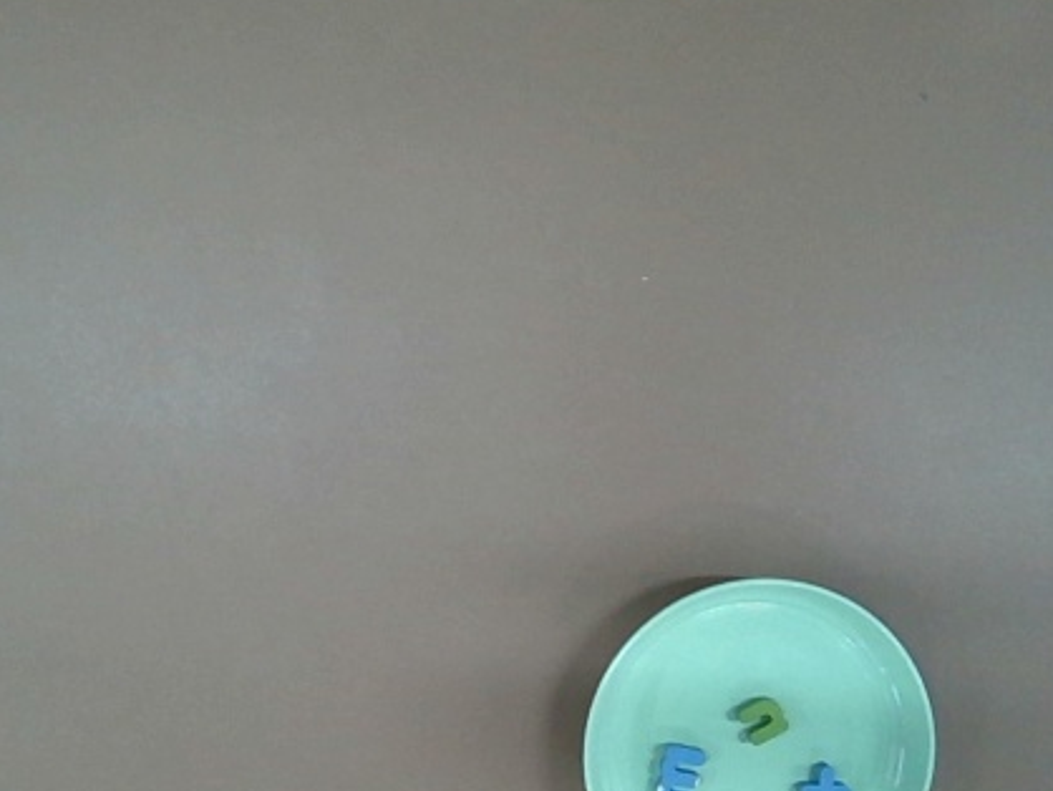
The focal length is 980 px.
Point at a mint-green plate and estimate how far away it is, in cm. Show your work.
Location: (789, 641)
Edge pixels: (585, 748), (933, 748)
Apparent span = 933 - 585 = 348 px
Actual span ~ 19.6 cm
Distance from the camera = focal length * actual span / apparent span = 980 * 19.6 / 348 = 55.2 cm
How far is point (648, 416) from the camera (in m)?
0.562
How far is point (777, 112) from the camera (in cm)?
55.1
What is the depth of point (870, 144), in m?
0.553
